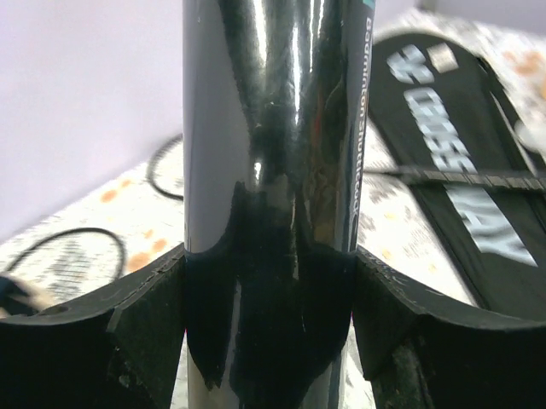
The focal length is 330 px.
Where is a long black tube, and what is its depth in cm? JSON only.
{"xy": [277, 68], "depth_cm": 9.1}
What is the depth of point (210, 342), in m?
0.11
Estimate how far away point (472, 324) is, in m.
0.06
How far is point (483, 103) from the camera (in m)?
0.55
